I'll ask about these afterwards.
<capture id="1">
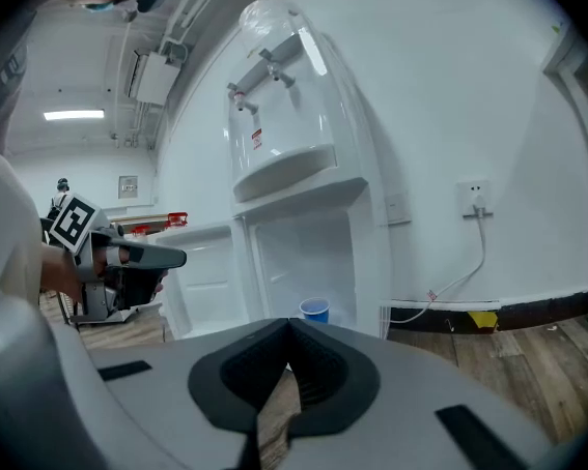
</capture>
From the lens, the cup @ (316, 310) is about 13.9 in away.
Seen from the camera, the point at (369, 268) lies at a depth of 8.6 in.
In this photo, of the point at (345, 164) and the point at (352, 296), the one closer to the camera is the point at (345, 164).
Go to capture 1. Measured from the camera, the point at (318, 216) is 10.5 in away.
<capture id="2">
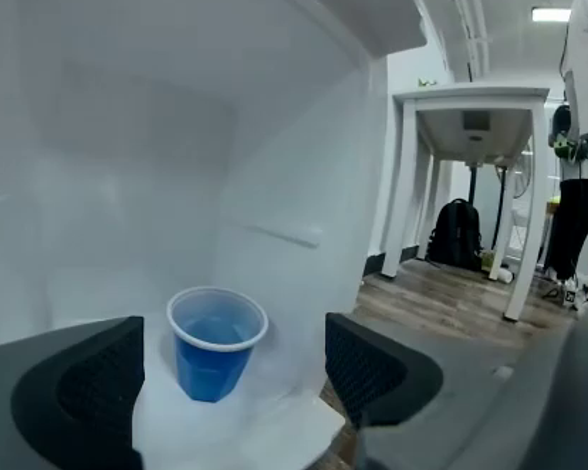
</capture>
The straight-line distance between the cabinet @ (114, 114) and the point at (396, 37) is 10.3 in.
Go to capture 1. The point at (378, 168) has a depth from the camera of 15.5 in.
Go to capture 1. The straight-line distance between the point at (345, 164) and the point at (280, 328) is 7.7 in.
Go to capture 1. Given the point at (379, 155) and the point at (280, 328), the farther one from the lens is the point at (379, 155).
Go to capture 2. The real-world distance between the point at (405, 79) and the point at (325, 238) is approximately 46.1 in.
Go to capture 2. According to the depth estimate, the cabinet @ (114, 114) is 5.2 in from the camera.
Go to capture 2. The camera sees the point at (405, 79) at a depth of 34.8 in.
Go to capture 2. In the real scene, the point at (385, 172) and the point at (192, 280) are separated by 31.7 in, point to point.
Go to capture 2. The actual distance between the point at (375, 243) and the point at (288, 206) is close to 30.1 in.
